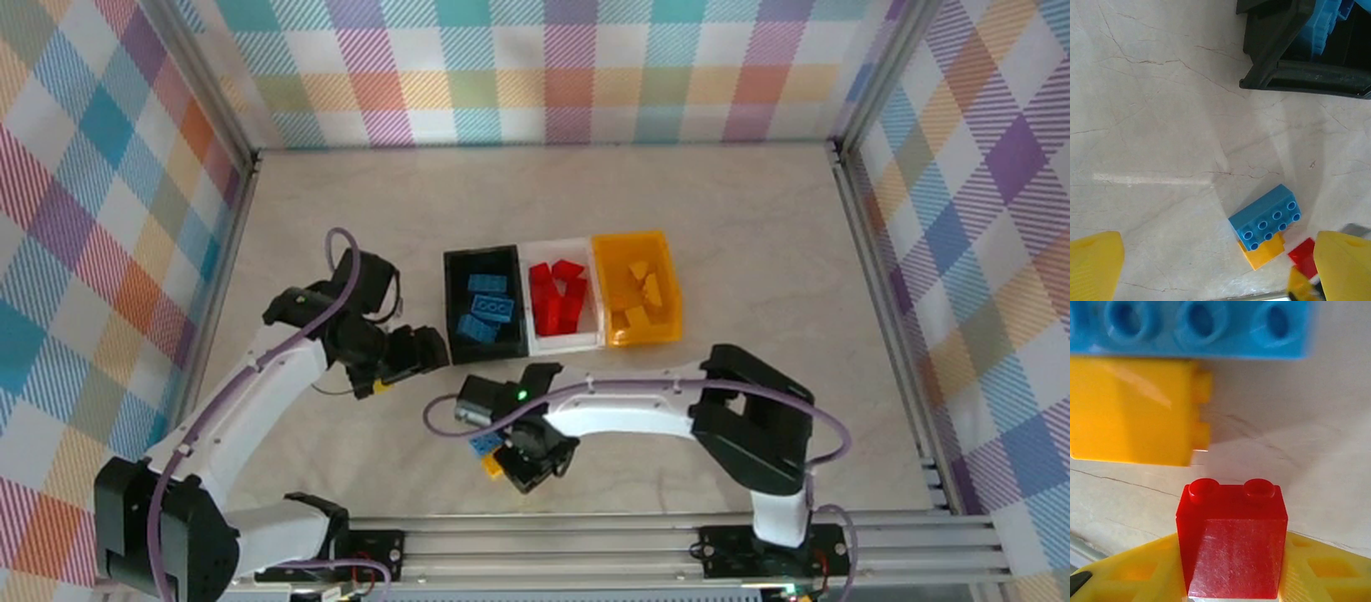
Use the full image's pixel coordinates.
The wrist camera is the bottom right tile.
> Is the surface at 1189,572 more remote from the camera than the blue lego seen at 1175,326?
Yes
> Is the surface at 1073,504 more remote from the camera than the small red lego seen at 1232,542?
Yes
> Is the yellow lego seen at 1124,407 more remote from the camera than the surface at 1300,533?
No
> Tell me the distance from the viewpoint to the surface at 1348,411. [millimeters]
The camera is 81 millimeters from the surface at 1348,411.
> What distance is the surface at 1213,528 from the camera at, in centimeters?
The depth is 7 centimeters.
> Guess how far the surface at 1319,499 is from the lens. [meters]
I'd say 0.10 meters.
